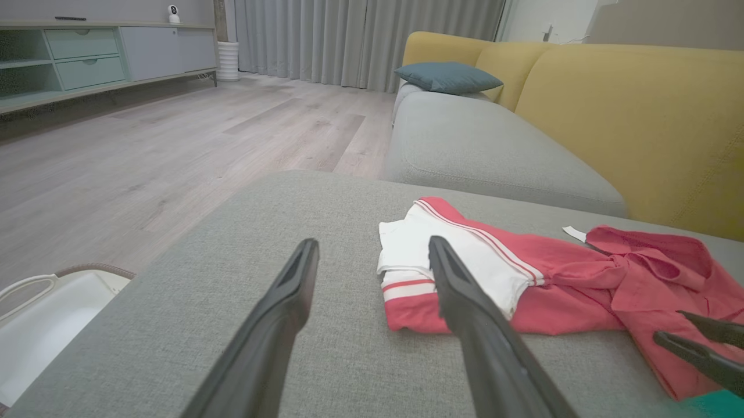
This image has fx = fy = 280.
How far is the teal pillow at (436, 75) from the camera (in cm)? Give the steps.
Physical span ~ 65.0 cm
Endpoints: (394, 71), (502, 83)
Span in the image = sqrt((502 - 394)**2 + (83 - 71)**2) = 109 px
Depth = focal length * physical span / span in the image = 280 * 65.0 / 109 = 167.0 cm
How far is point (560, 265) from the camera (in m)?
0.27
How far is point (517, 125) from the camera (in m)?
1.03
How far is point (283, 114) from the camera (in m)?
2.10
